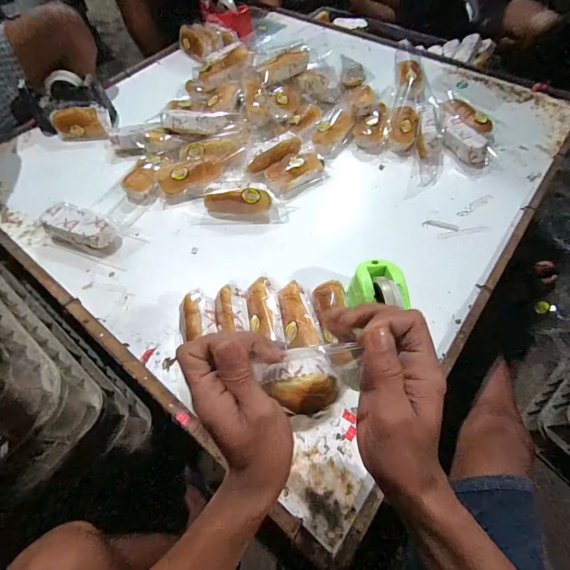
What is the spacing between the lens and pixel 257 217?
0.660 meters

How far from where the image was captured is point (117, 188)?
711 mm

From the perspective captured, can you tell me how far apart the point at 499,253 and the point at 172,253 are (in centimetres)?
63.4

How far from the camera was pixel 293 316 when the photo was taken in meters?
0.491

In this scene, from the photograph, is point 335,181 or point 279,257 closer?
point 279,257

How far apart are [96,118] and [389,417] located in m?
0.986

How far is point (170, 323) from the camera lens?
54.7 centimetres

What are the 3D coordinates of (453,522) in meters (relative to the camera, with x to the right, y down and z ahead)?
(0.111, 0.156, 0.205)

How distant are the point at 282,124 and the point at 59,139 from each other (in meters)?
0.596

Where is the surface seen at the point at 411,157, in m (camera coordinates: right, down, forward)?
(0.300, -0.301, 0.741)

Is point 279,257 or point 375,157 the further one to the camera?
point 375,157

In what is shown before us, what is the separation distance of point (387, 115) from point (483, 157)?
0.249 metres

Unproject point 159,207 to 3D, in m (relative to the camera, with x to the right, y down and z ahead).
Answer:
(-0.278, -0.170, 0.690)

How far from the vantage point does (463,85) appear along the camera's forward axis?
0.900 m

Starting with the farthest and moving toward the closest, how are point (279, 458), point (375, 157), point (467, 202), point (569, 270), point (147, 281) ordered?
1. point (569, 270)
2. point (375, 157)
3. point (467, 202)
4. point (147, 281)
5. point (279, 458)

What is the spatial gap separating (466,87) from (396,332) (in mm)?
1014

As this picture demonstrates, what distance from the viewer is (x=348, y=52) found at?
3.374 feet

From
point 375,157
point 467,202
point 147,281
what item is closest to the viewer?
point 147,281

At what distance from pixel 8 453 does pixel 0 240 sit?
50.0 centimetres

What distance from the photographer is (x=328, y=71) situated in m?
0.864

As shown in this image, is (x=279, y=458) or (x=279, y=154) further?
(x=279, y=154)

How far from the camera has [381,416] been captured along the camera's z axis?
0.195 m

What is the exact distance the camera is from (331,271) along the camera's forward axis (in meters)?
0.601
